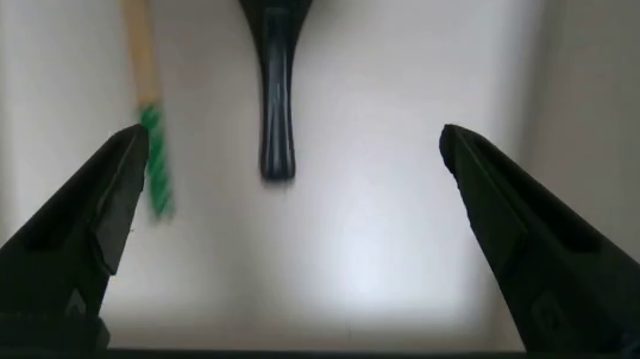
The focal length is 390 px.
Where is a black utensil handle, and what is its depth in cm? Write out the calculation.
Location: (276, 158)
Edges: (277, 8), (277, 181)
Apparent span = 181 − 8 = 173 px
True span ≈ 10.6 cm
Distance from the camera = focal length × true span ÷ apparent span = 390 × 10.6 ÷ 173 = 23.9 cm
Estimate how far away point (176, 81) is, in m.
0.246
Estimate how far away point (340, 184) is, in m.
0.262
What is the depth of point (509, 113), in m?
0.255
